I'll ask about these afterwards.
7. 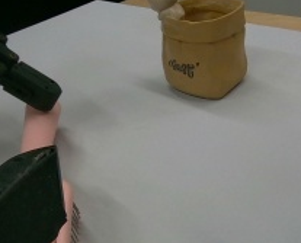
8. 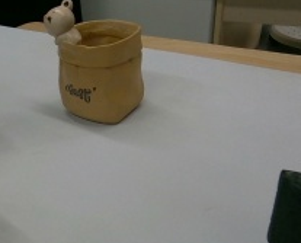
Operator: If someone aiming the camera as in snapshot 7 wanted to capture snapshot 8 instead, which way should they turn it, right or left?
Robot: right
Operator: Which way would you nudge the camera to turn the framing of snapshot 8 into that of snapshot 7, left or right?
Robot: left
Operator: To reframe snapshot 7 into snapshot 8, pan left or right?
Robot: right
